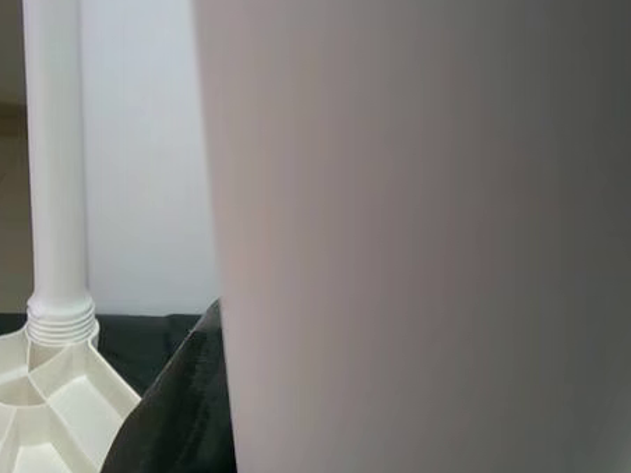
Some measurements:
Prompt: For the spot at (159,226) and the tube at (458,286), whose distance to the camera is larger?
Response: The spot at (159,226)

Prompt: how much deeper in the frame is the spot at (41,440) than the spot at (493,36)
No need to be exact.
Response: Roughly 14in

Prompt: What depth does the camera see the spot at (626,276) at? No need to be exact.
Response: Roughly 2in

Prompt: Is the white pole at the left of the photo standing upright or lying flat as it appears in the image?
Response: The white pole appears to be standing upright.

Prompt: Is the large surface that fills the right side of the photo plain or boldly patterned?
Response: Plain

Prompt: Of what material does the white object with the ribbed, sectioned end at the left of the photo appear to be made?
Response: Plastic

